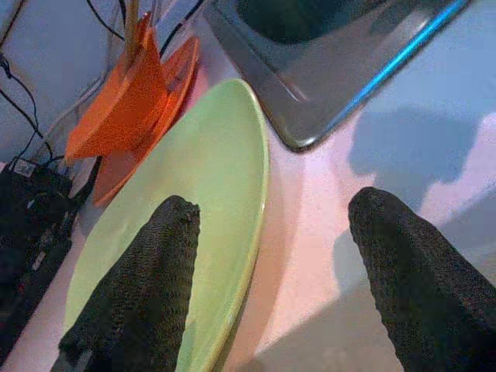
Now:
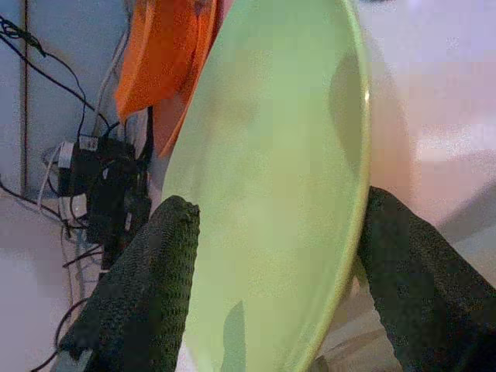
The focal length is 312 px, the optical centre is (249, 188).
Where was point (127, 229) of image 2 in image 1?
[34, 268]
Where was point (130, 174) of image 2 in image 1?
[58, 211]
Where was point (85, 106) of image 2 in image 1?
[35, 133]
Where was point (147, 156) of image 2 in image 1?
[82, 197]
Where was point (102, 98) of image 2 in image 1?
[55, 129]
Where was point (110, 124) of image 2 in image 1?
[54, 155]
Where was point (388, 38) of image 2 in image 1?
[294, 176]
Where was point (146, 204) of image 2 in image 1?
[64, 247]
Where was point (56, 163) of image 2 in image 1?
out of view
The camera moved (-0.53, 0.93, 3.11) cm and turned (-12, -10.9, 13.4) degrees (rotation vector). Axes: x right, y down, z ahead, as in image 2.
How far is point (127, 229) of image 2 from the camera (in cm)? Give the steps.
Match in image 1: (34, 268)
Lens distortion: small
Without the rotation = (34, 268) rotated by (12, 10.9, -13.4) degrees = (132, 232)
Disparity in x = 132 − 127 = 5 px, too small to triangulate
Estimated depth ≈ 45.9 cm
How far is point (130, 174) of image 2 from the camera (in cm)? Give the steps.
Match in image 1: (58, 211)
Lens distortion: small
Without the rotation = (58, 211) rotated by (12, 10.9, -13.4) degrees = (135, 180)
Disparity in y = 180 − 174 = 6 px, too small to triangulate
Estimated depth ≈ 52.4 cm
